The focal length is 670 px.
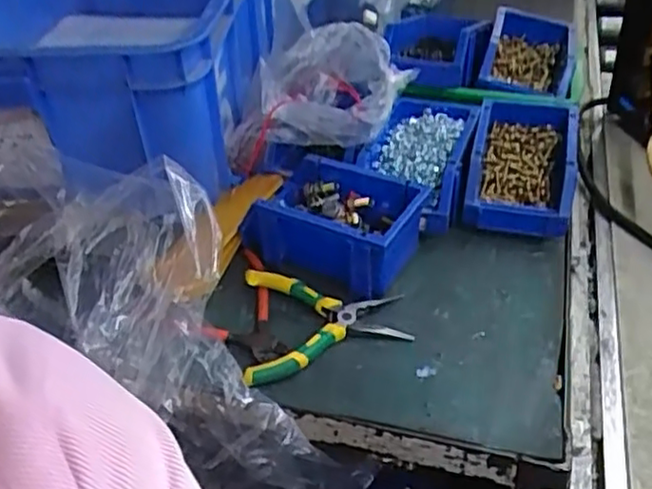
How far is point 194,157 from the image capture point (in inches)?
26.59

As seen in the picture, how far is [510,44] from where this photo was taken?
85.3 cm

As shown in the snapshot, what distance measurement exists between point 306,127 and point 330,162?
0.149ft

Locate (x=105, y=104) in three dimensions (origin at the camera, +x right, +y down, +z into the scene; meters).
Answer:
(-0.199, -0.127, 0.605)

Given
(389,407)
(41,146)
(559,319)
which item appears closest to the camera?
(389,407)

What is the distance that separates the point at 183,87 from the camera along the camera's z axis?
0.606m

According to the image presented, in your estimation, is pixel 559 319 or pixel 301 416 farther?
pixel 559 319

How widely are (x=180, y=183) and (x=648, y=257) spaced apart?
45.5 cm

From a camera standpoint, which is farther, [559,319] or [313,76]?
[313,76]

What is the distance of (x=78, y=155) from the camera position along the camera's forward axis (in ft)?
2.062

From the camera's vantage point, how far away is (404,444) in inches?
19.82

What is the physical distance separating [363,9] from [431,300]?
344 millimetres

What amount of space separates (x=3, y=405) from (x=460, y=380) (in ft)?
1.336

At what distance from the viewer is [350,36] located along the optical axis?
67.1 centimetres

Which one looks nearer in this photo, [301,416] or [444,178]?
[301,416]

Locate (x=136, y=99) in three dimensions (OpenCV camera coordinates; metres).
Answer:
(-0.173, -0.132, 0.610)

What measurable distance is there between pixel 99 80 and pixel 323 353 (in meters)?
0.310

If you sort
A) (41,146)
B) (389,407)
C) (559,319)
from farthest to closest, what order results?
(41,146)
(559,319)
(389,407)

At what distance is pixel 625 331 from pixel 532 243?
0.389 feet

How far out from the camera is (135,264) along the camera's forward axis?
0.605 meters

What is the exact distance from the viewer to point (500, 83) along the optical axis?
77.7 centimetres

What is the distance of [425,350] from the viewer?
0.559 metres

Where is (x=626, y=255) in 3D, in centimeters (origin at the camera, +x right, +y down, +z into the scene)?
(30.5, 1.1, 67.8)
